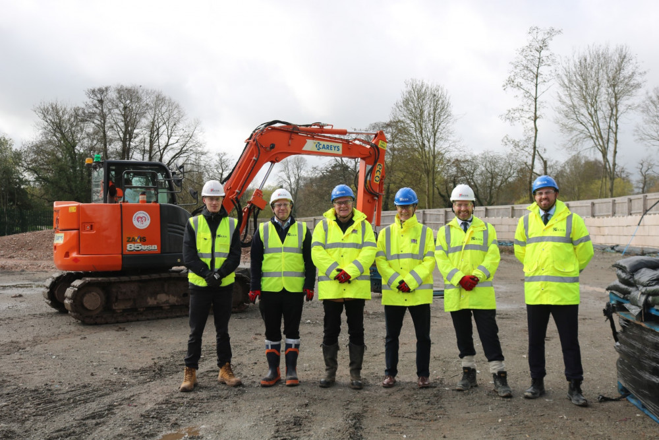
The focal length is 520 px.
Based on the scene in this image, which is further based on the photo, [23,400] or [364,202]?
[364,202]

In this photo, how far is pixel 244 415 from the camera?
433 cm

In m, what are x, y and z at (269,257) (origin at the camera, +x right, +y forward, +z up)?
(-0.59, 5.16, -0.37)

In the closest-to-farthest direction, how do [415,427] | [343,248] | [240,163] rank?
[415,427] < [343,248] < [240,163]

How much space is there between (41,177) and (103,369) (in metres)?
32.4

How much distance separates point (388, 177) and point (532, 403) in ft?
101

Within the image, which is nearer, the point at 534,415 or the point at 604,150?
the point at 534,415

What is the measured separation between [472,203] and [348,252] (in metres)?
1.35

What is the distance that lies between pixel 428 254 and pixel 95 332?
5555mm

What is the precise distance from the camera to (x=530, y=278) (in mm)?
4762

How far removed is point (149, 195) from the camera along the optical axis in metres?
9.02

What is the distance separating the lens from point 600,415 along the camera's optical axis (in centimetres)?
424

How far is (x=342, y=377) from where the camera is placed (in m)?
5.45

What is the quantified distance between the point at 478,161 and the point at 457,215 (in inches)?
1472

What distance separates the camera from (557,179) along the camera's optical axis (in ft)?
129

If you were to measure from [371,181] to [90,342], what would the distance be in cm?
621

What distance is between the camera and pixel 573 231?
15.4 feet

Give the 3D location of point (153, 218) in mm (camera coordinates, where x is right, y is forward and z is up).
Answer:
(-2899, 8555, 33)

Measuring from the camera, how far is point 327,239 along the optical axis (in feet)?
16.9

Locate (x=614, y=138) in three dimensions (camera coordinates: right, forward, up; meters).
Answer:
(16.62, 30.22, 4.73)

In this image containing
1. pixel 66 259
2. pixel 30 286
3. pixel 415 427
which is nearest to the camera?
pixel 415 427

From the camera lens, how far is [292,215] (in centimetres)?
556

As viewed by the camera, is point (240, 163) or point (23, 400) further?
point (240, 163)
